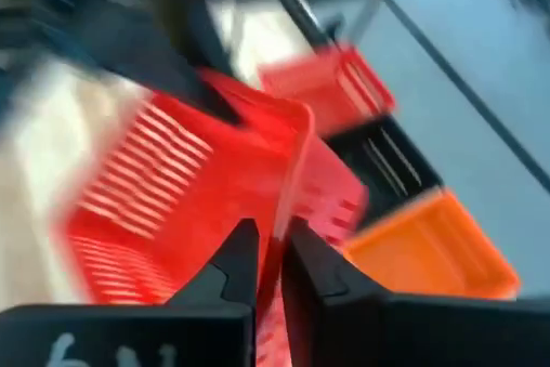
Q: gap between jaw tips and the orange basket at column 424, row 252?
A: About 362 mm.
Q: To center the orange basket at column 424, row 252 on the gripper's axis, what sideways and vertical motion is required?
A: 211 mm right / 167 mm down.
